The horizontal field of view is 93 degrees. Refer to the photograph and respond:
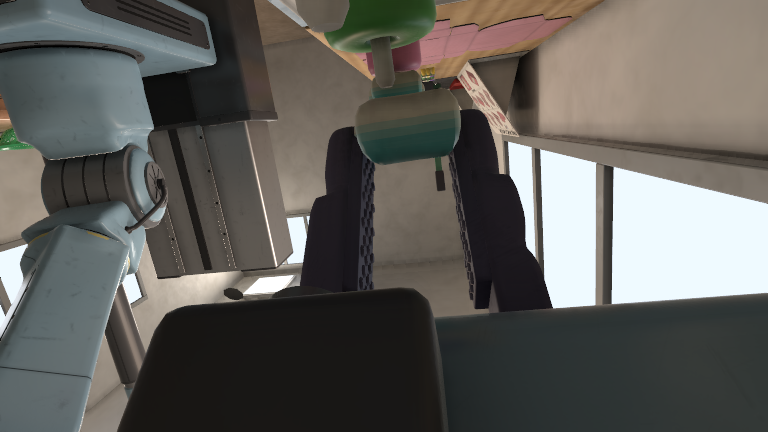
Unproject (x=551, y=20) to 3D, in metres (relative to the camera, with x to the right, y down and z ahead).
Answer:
(0.356, -0.415, 0.776)

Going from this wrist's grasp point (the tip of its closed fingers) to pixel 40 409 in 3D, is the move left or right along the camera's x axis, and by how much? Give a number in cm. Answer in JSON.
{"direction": "left", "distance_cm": 23.8}

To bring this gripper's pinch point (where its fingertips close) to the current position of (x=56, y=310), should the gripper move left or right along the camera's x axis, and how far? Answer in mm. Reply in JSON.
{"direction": "left", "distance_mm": 279}

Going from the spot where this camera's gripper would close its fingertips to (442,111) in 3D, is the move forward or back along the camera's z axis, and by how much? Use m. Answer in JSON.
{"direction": "back", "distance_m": 0.047}

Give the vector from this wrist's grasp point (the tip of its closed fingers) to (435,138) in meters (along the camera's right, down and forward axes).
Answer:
(0.014, 0.008, -0.045)

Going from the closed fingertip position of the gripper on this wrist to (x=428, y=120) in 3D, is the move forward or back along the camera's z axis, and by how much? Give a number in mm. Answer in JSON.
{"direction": "back", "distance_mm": 46}

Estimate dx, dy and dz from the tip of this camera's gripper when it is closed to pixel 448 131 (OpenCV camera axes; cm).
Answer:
(1.6, 0.7, -4.6)

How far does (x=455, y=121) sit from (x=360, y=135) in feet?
0.061

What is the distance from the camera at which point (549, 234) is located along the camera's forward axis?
1150mm

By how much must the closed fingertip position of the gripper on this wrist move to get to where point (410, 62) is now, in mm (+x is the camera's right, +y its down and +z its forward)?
(16, -49, 56)

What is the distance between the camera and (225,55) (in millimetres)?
609

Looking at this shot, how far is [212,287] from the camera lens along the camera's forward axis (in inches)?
149.86

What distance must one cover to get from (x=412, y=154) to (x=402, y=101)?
0.034 feet

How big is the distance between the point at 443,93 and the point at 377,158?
0.70 inches

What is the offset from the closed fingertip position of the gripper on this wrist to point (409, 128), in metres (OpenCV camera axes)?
(0.009, 0.006, -0.046)

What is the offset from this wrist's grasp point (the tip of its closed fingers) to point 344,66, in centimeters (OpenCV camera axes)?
(-39.7, -149.3, 359.1)

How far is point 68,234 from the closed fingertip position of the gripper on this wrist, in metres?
0.416

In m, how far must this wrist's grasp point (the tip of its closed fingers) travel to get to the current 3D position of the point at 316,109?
3.949

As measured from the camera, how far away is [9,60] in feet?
1.303

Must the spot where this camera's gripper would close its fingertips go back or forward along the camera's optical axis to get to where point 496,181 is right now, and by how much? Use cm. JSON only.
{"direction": "back", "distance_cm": 2.9}
